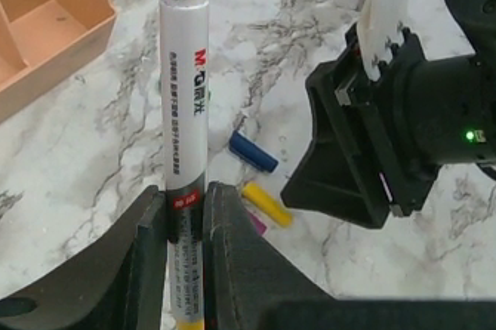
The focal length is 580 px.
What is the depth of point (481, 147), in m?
0.282
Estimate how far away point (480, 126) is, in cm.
27.7
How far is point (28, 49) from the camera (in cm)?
42.7
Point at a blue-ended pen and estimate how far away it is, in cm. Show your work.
Pixel: (240, 144)
Edges: (230, 138), (274, 169)
Span in pixels = sqrt((274 - 230)**2 + (169 - 138)**2) = 54 px
Actual span ~ 4.0 cm
Depth = focal length * actual span / span in pixels = 580 * 4.0 / 54 = 43.0 cm
